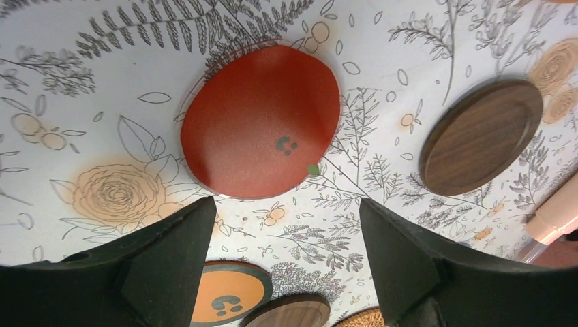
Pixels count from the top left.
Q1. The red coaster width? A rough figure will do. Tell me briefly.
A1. The red coaster: about 85 mm.

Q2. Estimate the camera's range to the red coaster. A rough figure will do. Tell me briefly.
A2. 141 mm from the camera.

